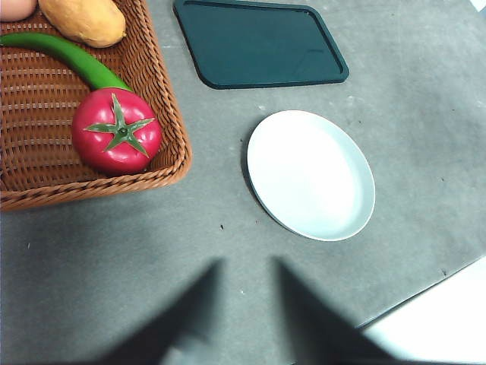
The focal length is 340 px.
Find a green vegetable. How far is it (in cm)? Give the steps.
Pixel: (72, 57)
Edges: (14, 33), (130, 89)
Apparent span = √((130 - 14)² + (89 - 33)²) = 129 px
Physical span ≈ 13.4 cm
Distance from the camera = focal length × physical span / apparent span = 340 × 13.4 / 129 = 35.3 cm
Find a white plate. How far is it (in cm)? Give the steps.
Pixel: (311, 173)
Edges: (258, 124), (362, 228)
Apparent span = √((362 - 258)² + (228 - 124)²) = 147 px
Physical span ≈ 18.8 cm
Distance from the camera = focal length × physical span / apparent span = 340 × 18.8 / 147 = 43.5 cm
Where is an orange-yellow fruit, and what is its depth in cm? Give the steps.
Pixel: (82, 18)
Edges: (51, 23), (125, 23)
Apparent span = 125 - 51 = 74 px
Physical span ≈ 7.8 cm
Distance from the camera = focal length × physical span / apparent span = 340 × 7.8 / 74 = 35.8 cm
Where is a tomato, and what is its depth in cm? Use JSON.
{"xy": [116, 131], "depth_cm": 29.9}
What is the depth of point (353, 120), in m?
0.546
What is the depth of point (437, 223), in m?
0.515
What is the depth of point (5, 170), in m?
0.315
